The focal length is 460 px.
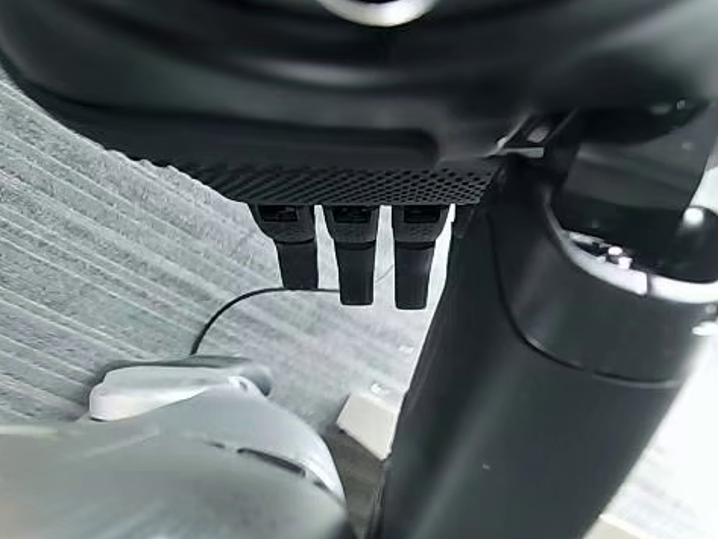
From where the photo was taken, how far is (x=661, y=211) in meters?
0.058

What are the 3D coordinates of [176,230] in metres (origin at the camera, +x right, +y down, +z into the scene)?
(-0.217, -0.046, 0.576)

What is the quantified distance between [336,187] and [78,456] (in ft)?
0.284

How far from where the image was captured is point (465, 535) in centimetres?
7.7

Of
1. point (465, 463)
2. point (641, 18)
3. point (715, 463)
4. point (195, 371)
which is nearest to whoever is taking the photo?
point (641, 18)

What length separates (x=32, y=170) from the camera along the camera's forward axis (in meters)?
0.534

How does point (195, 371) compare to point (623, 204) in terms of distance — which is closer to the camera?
point (623, 204)

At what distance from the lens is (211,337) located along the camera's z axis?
0.588 m

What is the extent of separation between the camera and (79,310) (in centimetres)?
54.6

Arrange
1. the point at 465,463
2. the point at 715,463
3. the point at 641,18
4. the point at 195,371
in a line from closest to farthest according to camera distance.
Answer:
1. the point at 641,18
2. the point at 465,463
3. the point at 195,371
4. the point at 715,463

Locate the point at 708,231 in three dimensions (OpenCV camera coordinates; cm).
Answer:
(4.7, -0.5, 5.9)

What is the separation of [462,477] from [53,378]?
59.6 centimetres

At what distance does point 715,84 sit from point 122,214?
1.957 ft

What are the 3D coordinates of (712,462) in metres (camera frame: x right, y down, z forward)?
(0.760, 0.414, 0.911)

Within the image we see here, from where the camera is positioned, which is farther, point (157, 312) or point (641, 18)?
point (157, 312)

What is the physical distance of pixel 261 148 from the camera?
0.064m

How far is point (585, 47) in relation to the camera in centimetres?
4.8

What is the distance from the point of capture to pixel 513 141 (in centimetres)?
5.9

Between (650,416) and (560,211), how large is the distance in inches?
1.23

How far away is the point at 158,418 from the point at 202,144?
0.206m

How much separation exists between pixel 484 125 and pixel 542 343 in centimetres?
2.9

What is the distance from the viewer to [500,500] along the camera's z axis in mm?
71
